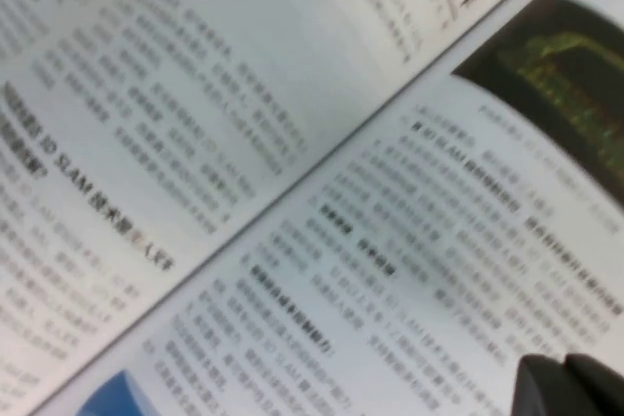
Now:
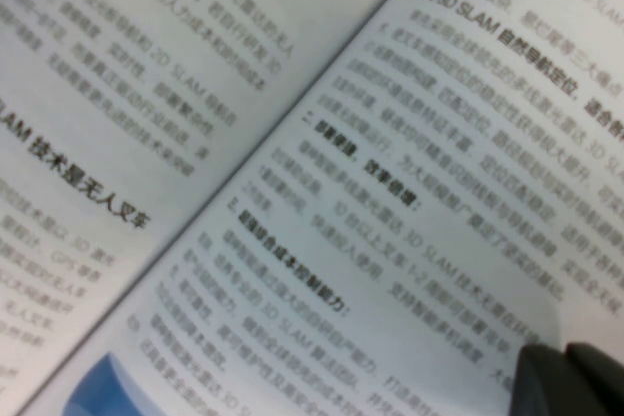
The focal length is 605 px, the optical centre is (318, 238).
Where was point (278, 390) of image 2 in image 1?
[266, 414]
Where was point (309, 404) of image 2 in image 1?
out of view
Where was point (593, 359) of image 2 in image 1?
on the gripper
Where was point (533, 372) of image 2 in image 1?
on the gripper
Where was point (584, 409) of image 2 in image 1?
on the gripper
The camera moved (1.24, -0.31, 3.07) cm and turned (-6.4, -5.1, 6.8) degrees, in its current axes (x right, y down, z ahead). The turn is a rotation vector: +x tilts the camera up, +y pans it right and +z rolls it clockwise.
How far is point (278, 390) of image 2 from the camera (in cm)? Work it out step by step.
Match in image 1: (266, 414)
Lens distortion: small
Corrected for the turn = (266, 414) rotated by (6.4, 5.1, -6.8) degrees = (337, 344)
Parallax in x = 337 - 278 = 59 px
Pixels from centre = 337 - 318 = 19 px
Depth = (focal length * move right - pixels from centre * move ahead) / parallax = (605 * 1.24 - 19 * 3.07) / 59 = (750.2 - 58.33) / 59 = 691.87 / 59 = 11.7 cm
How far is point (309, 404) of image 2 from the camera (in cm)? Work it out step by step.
Match in image 1: out of view, so can't triangulate
Estimated depth ~ 12.1 cm
